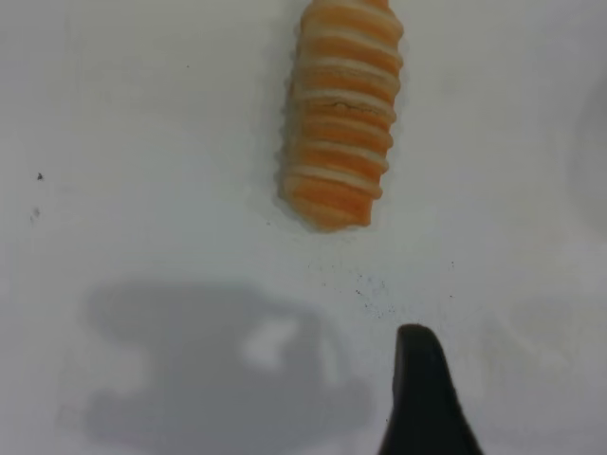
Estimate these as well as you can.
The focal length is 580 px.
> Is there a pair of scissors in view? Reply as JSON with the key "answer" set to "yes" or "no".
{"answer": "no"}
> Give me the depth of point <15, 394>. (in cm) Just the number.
30.7
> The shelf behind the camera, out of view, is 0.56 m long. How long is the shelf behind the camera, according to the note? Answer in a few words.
0.56 m long
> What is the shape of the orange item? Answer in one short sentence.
It is long and rounded, with ridges running across it.
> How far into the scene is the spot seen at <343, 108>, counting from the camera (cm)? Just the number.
32.1
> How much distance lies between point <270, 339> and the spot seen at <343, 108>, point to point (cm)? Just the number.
13.8
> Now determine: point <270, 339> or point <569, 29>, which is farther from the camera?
point <569, 29>
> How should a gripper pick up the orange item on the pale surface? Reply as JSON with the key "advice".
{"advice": "Grip it gently across its narrow sides and avoid squeezing hard, as it may be soft."}
